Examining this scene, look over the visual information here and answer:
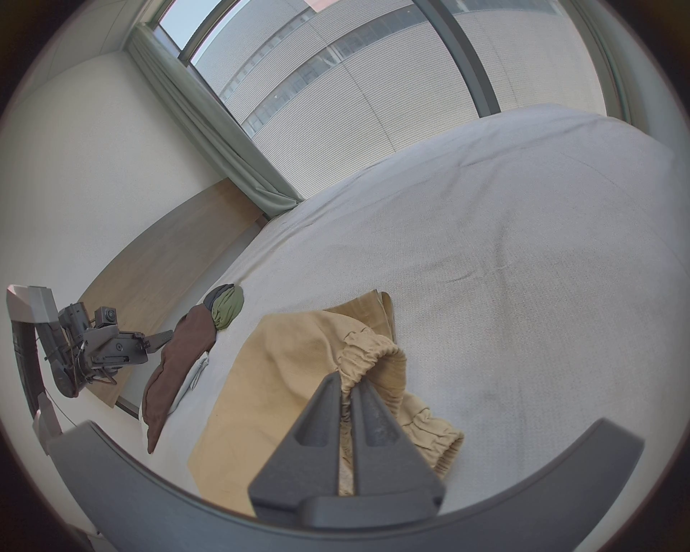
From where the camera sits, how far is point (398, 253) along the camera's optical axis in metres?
0.238

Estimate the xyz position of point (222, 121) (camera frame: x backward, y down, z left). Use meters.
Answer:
(-0.826, -0.977, 0.762)

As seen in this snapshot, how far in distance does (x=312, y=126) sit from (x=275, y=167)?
353 mm

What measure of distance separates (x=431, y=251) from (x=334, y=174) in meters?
1.144

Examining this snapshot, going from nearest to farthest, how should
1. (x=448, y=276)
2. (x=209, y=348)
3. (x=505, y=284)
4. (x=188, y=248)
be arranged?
(x=505, y=284) → (x=448, y=276) → (x=209, y=348) → (x=188, y=248)

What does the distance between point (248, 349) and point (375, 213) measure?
0.337 m

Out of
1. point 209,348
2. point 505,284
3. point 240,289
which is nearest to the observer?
point 505,284

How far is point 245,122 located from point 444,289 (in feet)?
5.024

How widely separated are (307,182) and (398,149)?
0.627 metres

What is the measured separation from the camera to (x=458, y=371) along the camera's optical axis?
10.7 centimetres

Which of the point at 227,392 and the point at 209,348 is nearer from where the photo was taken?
the point at 227,392

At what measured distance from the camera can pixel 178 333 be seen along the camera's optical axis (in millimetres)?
425

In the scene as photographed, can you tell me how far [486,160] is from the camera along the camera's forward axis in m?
0.290

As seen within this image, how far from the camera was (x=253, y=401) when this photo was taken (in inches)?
6.12

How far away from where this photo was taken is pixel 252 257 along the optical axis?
73.2 centimetres

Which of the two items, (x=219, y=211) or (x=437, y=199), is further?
(x=219, y=211)

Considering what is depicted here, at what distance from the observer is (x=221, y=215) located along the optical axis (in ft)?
3.394

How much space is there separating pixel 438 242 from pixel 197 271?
1113 mm

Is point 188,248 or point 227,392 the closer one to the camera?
point 227,392

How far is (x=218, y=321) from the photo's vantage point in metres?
0.426

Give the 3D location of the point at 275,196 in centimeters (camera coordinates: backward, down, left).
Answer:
(-114.3, -53.4, 45.5)

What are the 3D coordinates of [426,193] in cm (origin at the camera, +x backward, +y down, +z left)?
(-31.8, -15.7, -15.6)

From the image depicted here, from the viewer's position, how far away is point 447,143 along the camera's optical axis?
0.518 m
